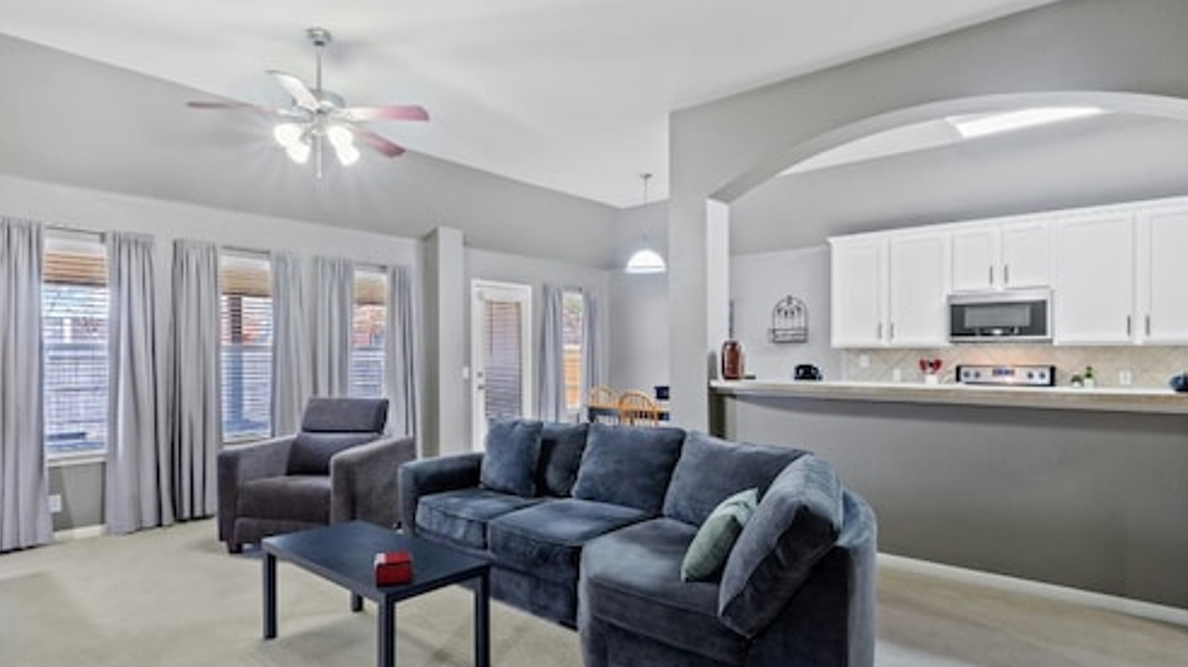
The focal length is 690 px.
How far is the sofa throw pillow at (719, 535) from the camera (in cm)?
242.0
